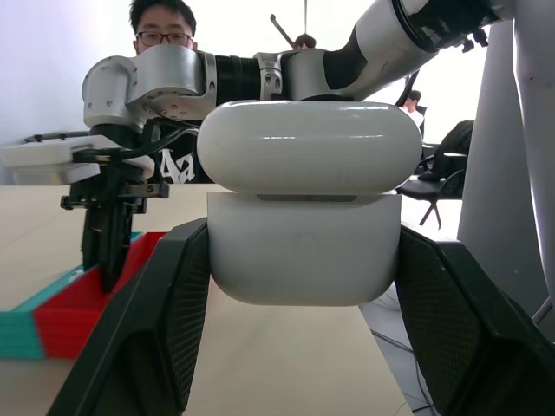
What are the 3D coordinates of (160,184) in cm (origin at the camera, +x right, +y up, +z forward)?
(-10.1, 2.2, 29.8)

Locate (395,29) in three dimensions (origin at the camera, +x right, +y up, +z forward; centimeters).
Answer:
(9.5, 14.5, 27.4)

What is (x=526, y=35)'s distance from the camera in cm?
22.5

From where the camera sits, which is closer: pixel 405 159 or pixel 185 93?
pixel 405 159

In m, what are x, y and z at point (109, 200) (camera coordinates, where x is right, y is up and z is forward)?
(-0.140, 0.008, 0.287)

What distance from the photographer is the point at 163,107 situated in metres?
0.307

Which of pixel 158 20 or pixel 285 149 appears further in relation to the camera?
pixel 158 20

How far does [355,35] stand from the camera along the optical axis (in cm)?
30.9

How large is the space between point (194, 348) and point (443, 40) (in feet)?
0.958

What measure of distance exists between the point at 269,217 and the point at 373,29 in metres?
0.268

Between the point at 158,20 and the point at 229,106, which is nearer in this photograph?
the point at 229,106

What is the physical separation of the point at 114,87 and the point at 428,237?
0.981ft

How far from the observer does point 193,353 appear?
3.00 inches

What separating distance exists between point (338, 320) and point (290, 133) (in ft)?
0.954

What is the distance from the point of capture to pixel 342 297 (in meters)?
0.088

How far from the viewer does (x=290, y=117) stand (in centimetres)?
8.0

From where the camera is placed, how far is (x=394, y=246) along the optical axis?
87mm

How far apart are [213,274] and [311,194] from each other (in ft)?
0.111

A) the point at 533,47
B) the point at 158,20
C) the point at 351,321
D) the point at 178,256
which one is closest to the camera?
the point at 178,256

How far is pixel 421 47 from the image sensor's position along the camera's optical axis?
27.5cm

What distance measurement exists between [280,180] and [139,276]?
37mm

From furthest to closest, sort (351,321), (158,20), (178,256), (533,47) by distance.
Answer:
(158,20), (351,321), (533,47), (178,256)

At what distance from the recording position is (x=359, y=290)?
8.7cm
